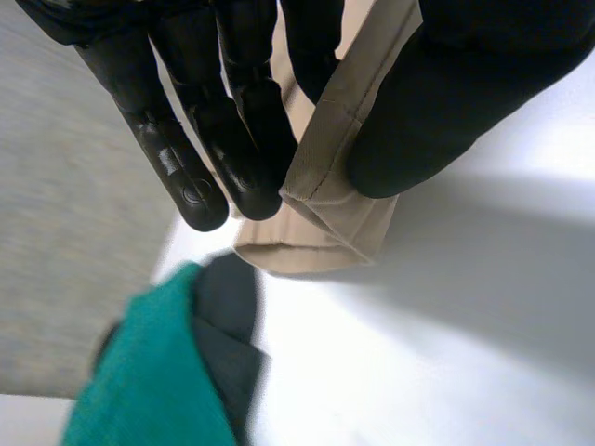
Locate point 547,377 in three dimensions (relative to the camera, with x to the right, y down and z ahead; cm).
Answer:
(10.4, 6.3, 15.1)

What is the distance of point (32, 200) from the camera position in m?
0.596

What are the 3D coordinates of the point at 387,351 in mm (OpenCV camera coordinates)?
(52, 74, 214)

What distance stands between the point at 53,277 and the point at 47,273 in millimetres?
11

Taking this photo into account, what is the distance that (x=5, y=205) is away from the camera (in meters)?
0.580

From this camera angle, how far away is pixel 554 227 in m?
0.173

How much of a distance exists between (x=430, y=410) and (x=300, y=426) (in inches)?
3.99

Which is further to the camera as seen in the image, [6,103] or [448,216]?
[6,103]

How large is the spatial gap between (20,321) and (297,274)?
1.876 ft

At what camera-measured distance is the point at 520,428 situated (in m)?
0.151

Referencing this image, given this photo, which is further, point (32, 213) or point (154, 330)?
point (32, 213)

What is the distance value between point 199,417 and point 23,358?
541 mm

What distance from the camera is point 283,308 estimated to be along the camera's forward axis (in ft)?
1.021

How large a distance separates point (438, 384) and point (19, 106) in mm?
695

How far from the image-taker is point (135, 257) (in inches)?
27.20

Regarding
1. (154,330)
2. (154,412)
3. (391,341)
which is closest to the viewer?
(391,341)

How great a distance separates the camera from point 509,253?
18.4 centimetres

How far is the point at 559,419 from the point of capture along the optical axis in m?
0.143

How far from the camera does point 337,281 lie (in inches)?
10.56

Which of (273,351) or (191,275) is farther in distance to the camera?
(191,275)

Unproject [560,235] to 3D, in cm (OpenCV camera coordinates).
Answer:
(12.3, 0.4, 17.0)

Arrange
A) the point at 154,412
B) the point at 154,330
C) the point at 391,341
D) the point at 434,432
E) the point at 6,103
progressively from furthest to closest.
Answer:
1. the point at 6,103
2. the point at 154,330
3. the point at 154,412
4. the point at 391,341
5. the point at 434,432

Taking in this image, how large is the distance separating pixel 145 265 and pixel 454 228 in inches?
24.76
